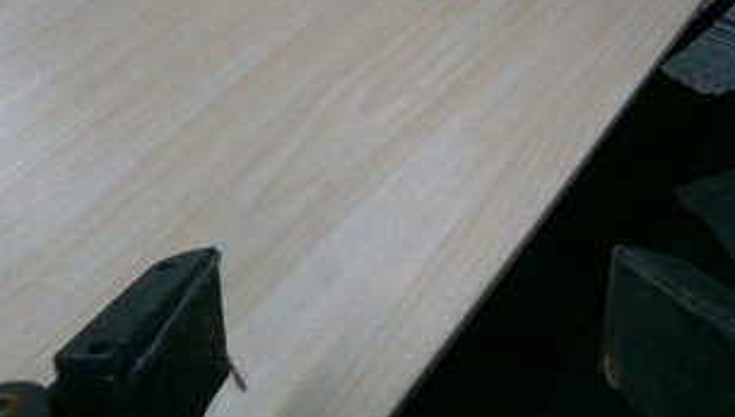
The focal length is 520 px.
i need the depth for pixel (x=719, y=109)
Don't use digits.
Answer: thirty-two centimetres
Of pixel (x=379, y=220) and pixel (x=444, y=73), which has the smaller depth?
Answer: pixel (x=379, y=220)
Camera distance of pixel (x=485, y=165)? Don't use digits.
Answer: sixteen centimetres
